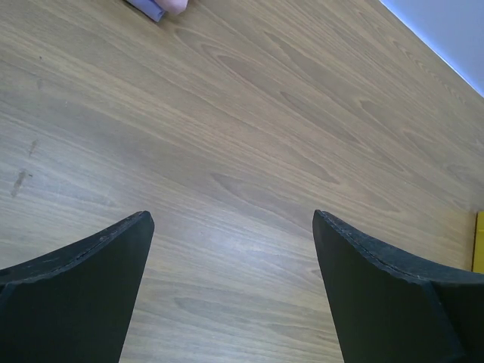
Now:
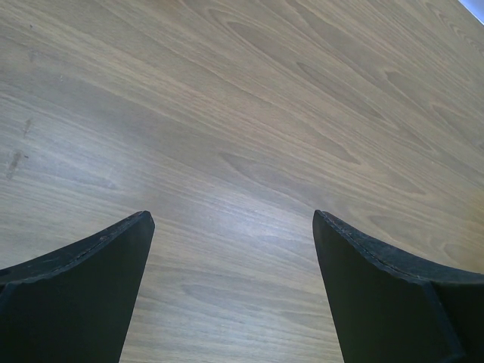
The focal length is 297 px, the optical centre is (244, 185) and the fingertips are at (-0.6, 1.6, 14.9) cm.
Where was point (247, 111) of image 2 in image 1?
[236, 135]
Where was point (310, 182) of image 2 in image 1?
[294, 200]
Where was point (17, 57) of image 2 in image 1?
[26, 85]
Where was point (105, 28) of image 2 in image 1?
[108, 59]
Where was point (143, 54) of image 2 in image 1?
[141, 82]
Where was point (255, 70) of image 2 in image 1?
[243, 98]
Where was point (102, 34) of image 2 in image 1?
[105, 65]
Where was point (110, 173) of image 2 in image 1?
[108, 191]
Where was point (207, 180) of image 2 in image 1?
[199, 198]
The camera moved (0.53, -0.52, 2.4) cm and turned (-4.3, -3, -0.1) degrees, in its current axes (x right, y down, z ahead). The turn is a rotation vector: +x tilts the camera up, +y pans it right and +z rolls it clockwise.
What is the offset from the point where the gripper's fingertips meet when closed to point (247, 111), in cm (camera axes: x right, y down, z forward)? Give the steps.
Same point in image 1: (236, 135)
Lens distortion: small
With the camera's turn undone = (236, 135) rotated by (4.3, 3, 0.1) degrees = (252, 112)
Shift in x = 252 - 247 = 5 px, too small to triangulate
Estimated depth ≈ 32.5 cm
Right of the camera = (x - centre x) * depth / focal length = (247 - 244) * 32.5 / 297 = 0.3 cm
Down from the camera = (y - centre y) * depth / focal length = (111 - 185) * 32.5 / 297 = -8.1 cm
From the fingertips = (right, down, depth) - fingertips = (0.3, -8.1, 32.5) - (-0.6, 1.6, 14.9) = (0.9, -9.7, 17.6) cm
Would closing now pinch that exact spot? no
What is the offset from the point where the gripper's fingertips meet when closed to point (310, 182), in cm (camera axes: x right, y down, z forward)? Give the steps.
Same point in image 1: (294, 200)
Lens distortion: small
With the camera's turn undone = (294, 200) rotated by (4.3, 3, 0.1) degrees = (310, 178)
Shift in y = 178 - 182 = -4 px, too small to triangulate
Estimated depth ≈ 35.0 cm
Right of the camera = (x - centre x) * depth / focal length = (310 - 244) * 35.0 / 297 = 7.8 cm
Down from the camera = (y - centre y) * depth / focal length = (182 - 185) * 35.0 / 297 = -0.4 cm
From the fingertips = (right, down, depth) - fingertips = (7.8, -0.4, 35.0) - (-0.6, 1.6, 14.9) = (8.4, -2.0, 20.1) cm
Would closing now pinch that exact spot? no
